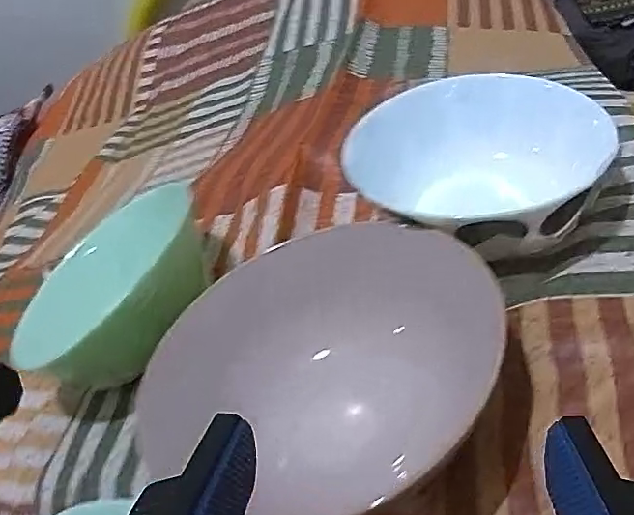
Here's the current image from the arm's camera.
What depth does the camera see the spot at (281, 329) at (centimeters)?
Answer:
28.4 centimeters
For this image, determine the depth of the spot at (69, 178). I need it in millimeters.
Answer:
667 millimeters
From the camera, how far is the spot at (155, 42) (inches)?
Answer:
30.8 inches
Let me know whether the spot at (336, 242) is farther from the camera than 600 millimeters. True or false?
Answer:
False
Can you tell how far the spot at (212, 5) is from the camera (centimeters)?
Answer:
77.1 centimeters
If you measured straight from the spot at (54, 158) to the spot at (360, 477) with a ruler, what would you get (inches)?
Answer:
25.1 inches
